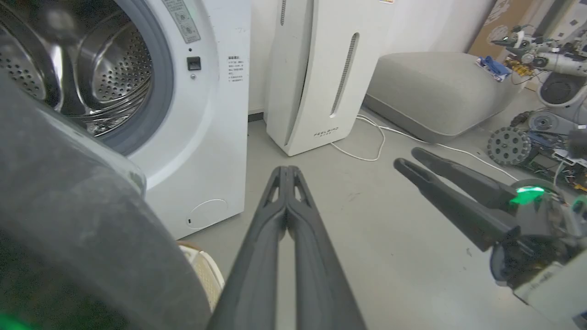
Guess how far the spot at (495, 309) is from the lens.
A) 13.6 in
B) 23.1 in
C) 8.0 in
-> B)
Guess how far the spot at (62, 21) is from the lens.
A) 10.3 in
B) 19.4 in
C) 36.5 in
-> B)
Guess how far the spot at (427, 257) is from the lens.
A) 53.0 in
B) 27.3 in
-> B)
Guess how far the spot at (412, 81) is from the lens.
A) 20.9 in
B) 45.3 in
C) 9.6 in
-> B)
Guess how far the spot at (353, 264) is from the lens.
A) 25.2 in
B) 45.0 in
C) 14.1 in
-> A)
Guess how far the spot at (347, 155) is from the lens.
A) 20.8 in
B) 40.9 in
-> B)
